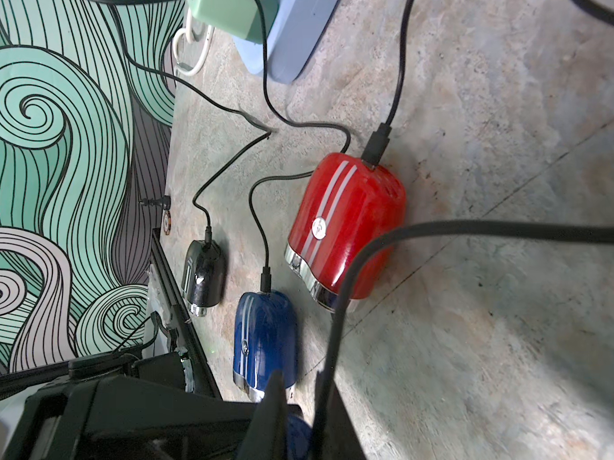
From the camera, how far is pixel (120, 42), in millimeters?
437 millimeters.
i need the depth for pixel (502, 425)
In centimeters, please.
11.3 centimeters.
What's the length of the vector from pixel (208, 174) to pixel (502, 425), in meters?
0.324 meters.
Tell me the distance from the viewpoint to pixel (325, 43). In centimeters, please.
18.2 centimeters.
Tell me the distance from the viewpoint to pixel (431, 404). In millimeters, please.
133 millimeters.
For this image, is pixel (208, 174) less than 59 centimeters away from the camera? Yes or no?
Yes.
